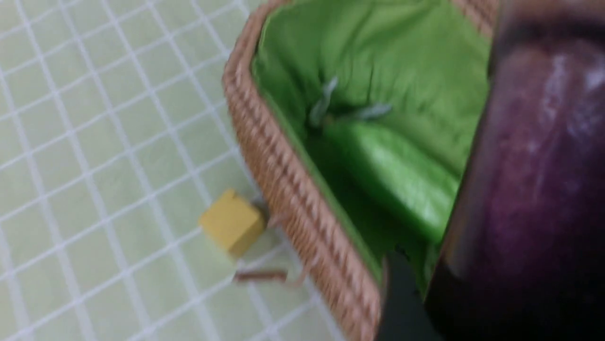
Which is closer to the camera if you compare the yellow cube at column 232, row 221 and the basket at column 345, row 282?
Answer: The closer one is the basket.
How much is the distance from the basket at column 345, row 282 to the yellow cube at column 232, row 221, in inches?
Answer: About 4.9 inches apart.
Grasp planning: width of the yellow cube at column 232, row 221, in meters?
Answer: 0.045 meters wide.
